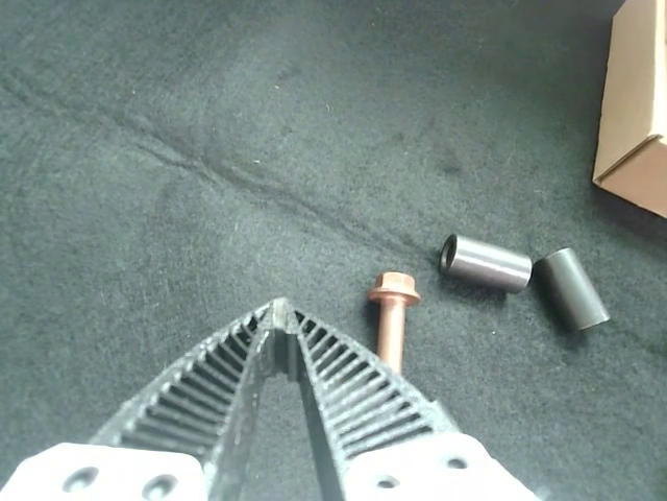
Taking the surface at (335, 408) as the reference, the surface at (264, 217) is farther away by 10 centimetres.
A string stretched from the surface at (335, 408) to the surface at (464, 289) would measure 13 centimetres.
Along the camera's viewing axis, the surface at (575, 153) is 26 centimetres out.
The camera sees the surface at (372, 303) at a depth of 19 centimetres.
